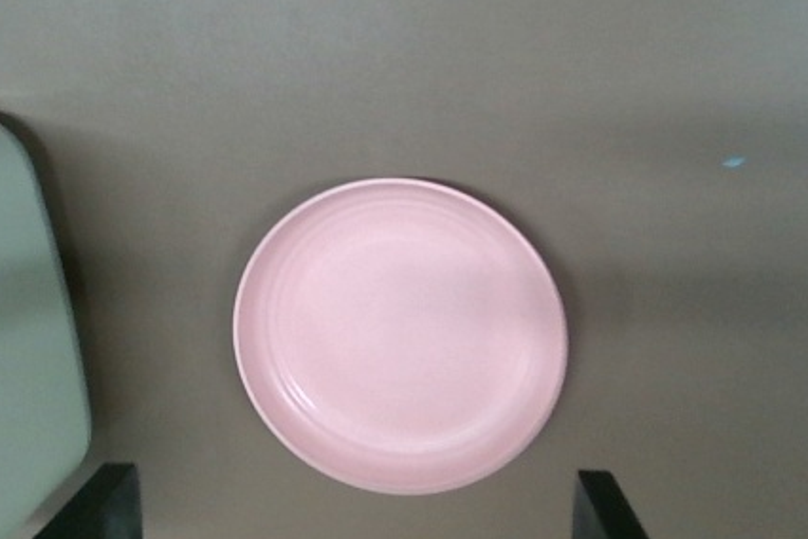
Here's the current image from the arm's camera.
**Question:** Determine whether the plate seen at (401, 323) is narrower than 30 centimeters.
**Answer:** Yes.

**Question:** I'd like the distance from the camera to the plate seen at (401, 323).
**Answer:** I'd estimate 0.457 meters.

